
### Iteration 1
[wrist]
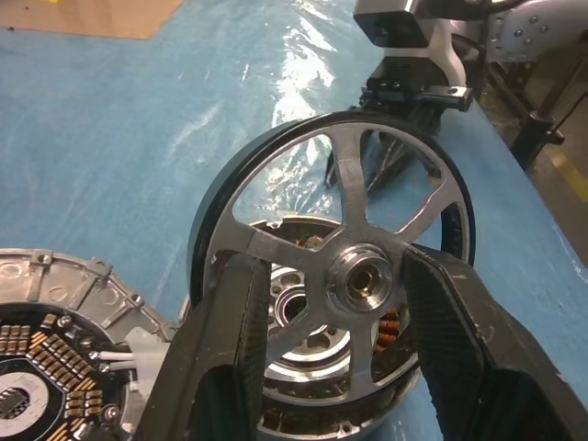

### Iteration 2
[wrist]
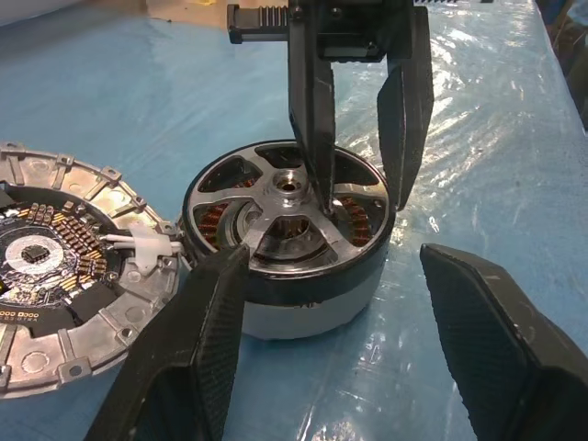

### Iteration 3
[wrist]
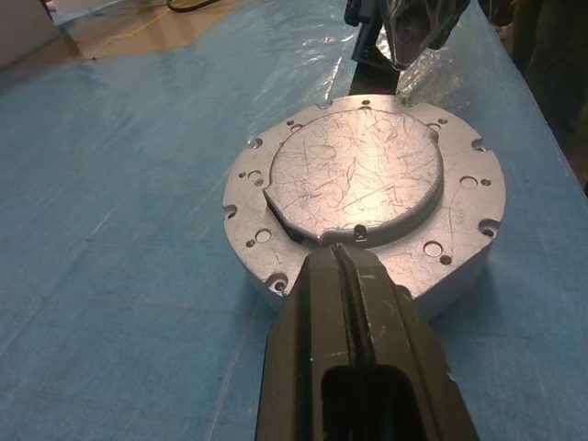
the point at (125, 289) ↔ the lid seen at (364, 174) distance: 12.4 centimetres.
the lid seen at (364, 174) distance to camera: 12.5 centimetres.
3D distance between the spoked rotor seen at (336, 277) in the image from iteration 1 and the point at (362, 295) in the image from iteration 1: 1.2 centimetres.
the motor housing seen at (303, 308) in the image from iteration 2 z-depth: 13.6 centimetres.
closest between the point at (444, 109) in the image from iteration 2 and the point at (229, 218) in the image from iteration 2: The point at (229, 218) in the image from iteration 2.
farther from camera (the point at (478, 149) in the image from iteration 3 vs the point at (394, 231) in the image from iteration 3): The point at (478, 149) in the image from iteration 3.
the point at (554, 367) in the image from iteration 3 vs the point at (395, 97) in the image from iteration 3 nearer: The point at (554, 367) in the image from iteration 3.
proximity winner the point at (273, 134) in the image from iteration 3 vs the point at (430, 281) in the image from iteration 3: The point at (430, 281) in the image from iteration 3.
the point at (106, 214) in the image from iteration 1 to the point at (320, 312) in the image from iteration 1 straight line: 17.7 centimetres.
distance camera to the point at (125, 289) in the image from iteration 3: 16.9 centimetres.
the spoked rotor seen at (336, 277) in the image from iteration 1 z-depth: 9.5 centimetres.
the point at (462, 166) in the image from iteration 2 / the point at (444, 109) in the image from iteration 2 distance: 8.4 centimetres.
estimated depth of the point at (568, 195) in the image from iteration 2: 22.5 centimetres.
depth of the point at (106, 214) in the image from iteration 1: 22.2 centimetres.
